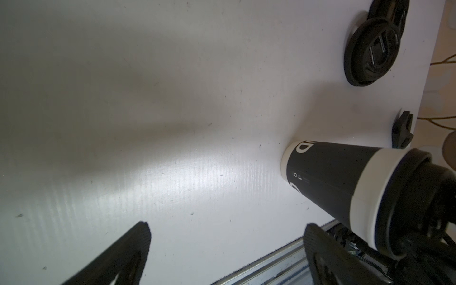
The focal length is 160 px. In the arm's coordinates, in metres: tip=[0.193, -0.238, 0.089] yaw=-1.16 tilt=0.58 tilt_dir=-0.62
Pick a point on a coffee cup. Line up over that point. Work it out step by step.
Coffee cup: at (332, 177)
Where the gripper would land: (187, 182)
Error right in the picture ≈ 0.121 m
Error up in the picture ≈ 0.008 m
Picture right, in the arm's axes = (cos(yaw), sin(yaw)) = (cos(-1.16), sin(-1.16)) = (0.399, -0.917)
Picture up, in the arm's axes = (-sin(yaw), cos(yaw)) = (0.917, 0.399)
Move = error right * picture right + error up * picture up = 0.121 * (0.399, -0.917) + 0.008 * (0.917, 0.399) = (0.056, -0.108) m
Target = tip + move = (0.193, -0.238) + (0.056, -0.108) = (0.249, -0.346) m
Length of the move = sqrt(0.056^2 + (-0.108)^2) = 0.122 m
Lined up before the move (within 0.02 m)? 0.122 >= 0.02, so no
